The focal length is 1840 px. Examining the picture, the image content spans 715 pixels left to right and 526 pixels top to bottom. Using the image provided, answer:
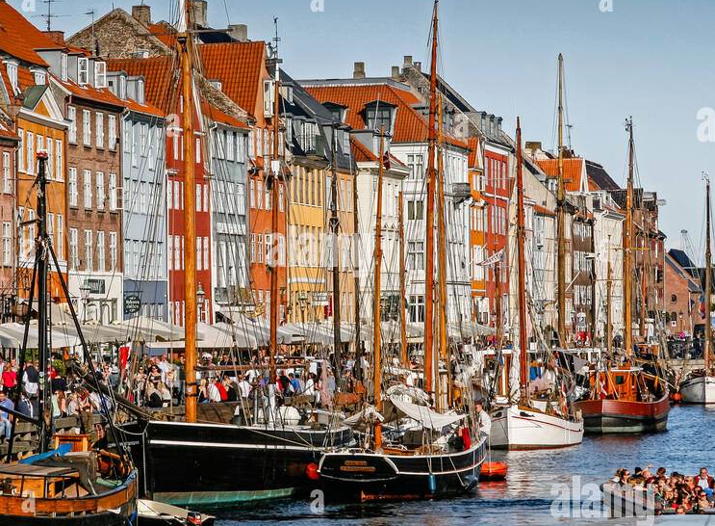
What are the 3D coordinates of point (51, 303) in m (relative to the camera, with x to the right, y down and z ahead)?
(-10.42, 1.39, 62.31)

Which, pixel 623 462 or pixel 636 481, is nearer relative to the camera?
pixel 636 481

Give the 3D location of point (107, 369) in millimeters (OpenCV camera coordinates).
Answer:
(-7905, 3359, 57793)

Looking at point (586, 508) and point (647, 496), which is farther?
point (586, 508)

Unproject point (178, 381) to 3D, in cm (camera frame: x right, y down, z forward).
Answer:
(-608, 400, 6213)

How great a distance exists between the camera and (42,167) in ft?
155

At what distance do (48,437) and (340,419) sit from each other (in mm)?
15872

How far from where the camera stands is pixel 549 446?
76.1 meters

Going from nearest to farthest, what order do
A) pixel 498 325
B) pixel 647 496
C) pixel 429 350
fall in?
pixel 647 496, pixel 429 350, pixel 498 325

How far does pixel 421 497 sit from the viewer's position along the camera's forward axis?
51937mm

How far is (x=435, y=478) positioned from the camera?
52268 mm

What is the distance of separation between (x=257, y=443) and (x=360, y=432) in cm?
613

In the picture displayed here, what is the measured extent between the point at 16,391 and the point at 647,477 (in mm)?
16615

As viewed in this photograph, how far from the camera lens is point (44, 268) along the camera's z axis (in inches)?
1758

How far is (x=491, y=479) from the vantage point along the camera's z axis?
59393mm

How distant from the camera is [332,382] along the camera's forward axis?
66.2m

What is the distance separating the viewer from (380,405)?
192 ft

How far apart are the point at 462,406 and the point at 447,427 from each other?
32.2 ft

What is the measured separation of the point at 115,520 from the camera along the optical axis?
4027 cm

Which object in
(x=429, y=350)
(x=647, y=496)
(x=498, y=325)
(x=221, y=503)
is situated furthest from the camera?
(x=498, y=325)

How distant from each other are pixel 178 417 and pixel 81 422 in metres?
4.03

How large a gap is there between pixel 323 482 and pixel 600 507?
24.8ft

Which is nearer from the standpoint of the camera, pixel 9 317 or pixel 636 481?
pixel 636 481
